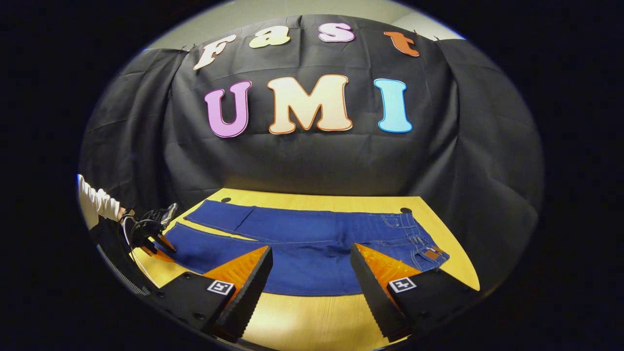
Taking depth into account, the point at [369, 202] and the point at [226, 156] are 73 cm apart.
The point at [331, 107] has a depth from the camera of 57 cm.
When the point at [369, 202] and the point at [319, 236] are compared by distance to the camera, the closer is the point at [319, 236].
